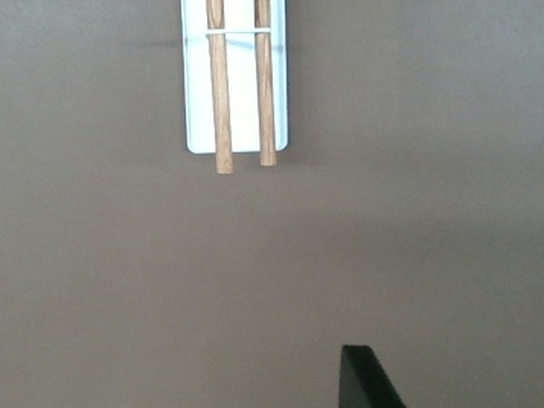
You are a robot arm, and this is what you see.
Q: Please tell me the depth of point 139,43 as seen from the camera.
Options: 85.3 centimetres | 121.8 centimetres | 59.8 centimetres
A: 59.8 centimetres
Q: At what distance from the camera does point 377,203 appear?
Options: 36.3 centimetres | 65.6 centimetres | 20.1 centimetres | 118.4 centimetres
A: 65.6 centimetres
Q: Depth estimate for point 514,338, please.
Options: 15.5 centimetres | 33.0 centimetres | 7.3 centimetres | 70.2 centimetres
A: 70.2 centimetres
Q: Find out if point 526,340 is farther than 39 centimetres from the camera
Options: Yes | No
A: Yes
